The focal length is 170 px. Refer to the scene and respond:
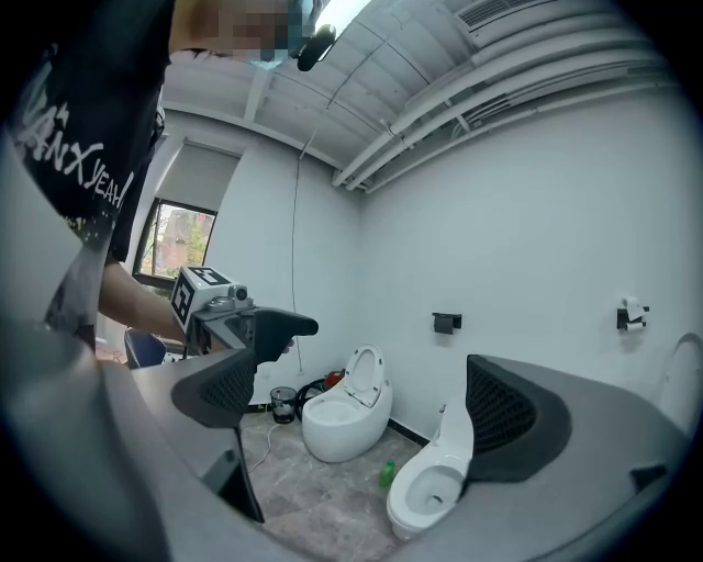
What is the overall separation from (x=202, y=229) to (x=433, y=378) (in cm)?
221.1

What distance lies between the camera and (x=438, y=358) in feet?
3.385

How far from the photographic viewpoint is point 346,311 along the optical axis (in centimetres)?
177.9

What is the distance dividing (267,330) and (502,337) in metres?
1.159

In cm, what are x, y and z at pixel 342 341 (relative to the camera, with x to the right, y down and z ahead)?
(-12.4, 72.6, 170.3)

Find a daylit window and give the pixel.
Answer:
(177, 243)

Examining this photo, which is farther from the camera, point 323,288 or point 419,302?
point 323,288

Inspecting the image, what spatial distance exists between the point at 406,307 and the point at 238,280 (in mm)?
1421

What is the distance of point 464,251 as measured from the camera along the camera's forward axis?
40.84 inches

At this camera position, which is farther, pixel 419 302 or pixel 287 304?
pixel 287 304

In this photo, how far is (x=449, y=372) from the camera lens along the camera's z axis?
0.941 metres

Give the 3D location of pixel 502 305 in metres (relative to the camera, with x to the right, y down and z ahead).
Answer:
(0.882, 0.186, 0.781)

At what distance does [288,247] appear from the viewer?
149.5 cm

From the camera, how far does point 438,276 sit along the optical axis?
1167 mm

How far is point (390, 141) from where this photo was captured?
130.0 centimetres

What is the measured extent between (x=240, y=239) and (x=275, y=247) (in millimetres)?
315

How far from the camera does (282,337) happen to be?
225 mm

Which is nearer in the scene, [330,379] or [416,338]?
[416,338]
